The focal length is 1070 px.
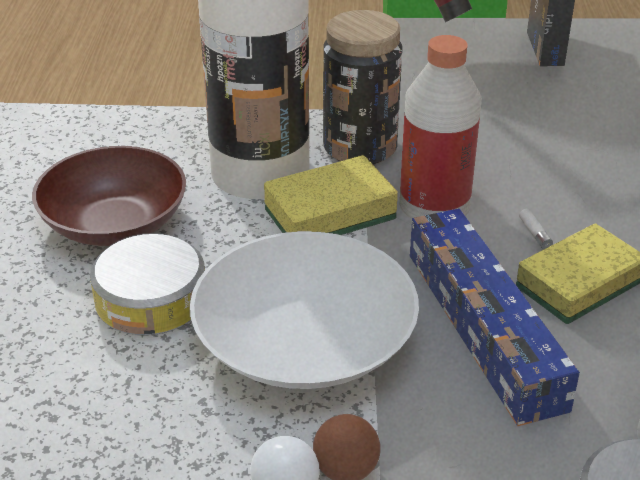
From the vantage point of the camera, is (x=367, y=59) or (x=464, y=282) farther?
(x=367, y=59)

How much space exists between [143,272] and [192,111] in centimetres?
28.9

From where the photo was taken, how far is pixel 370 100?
0.917 meters

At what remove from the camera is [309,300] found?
814 millimetres

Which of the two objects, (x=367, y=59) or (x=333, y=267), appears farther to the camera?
(x=367, y=59)

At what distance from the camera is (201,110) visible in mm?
1041

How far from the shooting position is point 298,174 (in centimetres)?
90.3

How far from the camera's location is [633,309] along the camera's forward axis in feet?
2.665

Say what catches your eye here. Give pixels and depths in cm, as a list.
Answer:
- jar (361, 85): 90.7 cm

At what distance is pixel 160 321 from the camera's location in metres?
0.779

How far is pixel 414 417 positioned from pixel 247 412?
0.372 feet

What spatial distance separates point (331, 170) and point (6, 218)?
277 millimetres

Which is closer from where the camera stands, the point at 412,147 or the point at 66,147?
the point at 412,147

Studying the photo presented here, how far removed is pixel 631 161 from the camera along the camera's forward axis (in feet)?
3.185

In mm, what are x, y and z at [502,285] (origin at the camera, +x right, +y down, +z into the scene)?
(132, 33, 773)

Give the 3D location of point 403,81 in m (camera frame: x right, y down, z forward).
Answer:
(0.085, -0.160, 1.085)

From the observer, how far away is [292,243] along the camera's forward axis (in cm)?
82.4

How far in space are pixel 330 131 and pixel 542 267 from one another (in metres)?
0.242
